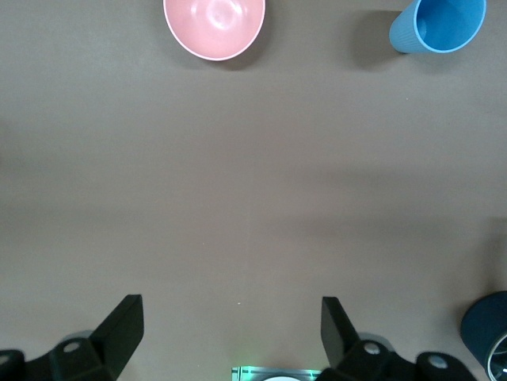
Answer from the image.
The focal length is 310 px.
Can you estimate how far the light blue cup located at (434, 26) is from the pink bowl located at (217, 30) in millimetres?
313 millimetres.
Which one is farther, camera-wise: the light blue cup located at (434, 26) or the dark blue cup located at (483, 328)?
The dark blue cup.
